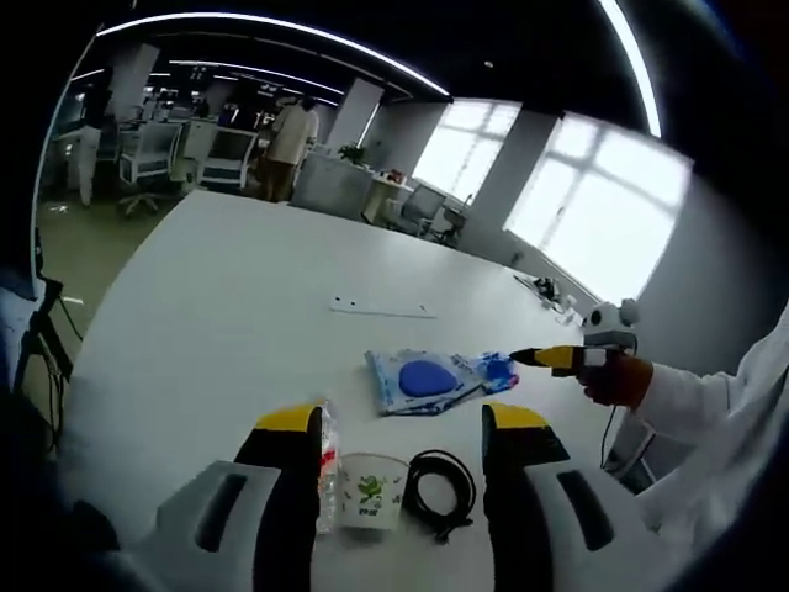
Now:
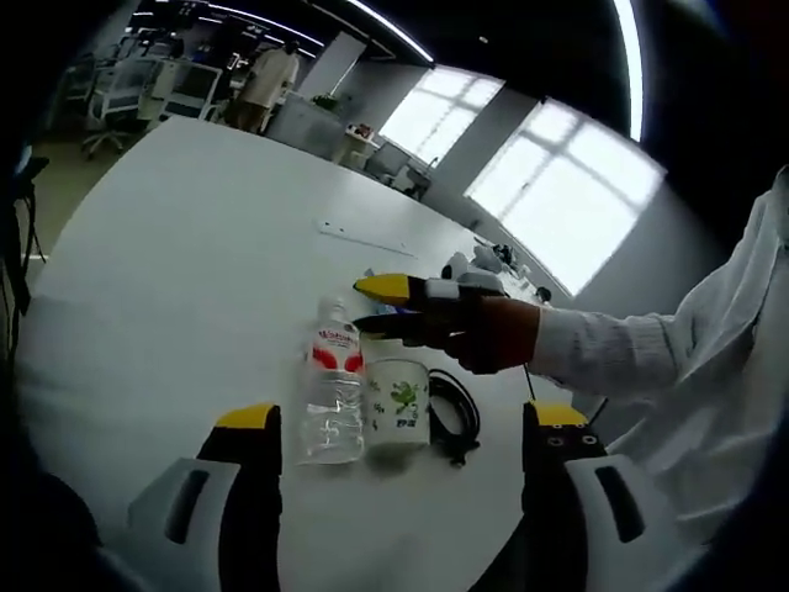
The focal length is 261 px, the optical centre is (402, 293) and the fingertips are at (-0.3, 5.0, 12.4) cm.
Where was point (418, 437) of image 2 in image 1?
[381, 524]
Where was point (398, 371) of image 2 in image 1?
[368, 466]
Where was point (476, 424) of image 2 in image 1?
[470, 501]
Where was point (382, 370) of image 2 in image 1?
[354, 463]
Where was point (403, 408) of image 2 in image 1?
[367, 499]
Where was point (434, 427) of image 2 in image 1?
[415, 510]
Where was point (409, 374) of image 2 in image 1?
[378, 469]
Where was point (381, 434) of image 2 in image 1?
[346, 518]
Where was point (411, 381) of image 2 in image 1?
[378, 475]
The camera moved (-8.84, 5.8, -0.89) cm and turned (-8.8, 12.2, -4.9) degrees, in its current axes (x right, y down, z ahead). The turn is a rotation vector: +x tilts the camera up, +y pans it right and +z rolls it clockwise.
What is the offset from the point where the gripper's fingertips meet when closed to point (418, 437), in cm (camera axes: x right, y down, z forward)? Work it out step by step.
Match in image 1: (381, 524)
Lens distortion: too large to triangulate
Depth ≈ 19.4 cm
Right of the camera ≈ 1.3 cm
Down from the camera ≈ 12.0 cm
Offset = (right, down, depth) - fingertips = (1.3, 12.0, 19.4) - (-0.3, 5.0, 12.4) = (1.6, 7.0, 7.0) cm
If I closed now, would that point be between the fingertips? no
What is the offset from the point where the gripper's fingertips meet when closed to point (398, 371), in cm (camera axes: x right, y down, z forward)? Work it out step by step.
Match in image 1: (368, 466)
Lens distortion: too large to triangulate
Depth ≈ 23.0 cm
Right of the camera ≈ -0.4 cm
Down from the camera ≈ 7.1 cm
Offset = (right, down, depth) - fingertips = (-0.4, 7.1, 23.0) - (-0.3, 5.0, 12.4) = (-0.1, 2.1, 10.6) cm
If I closed now, would that point be between the fingertips? no
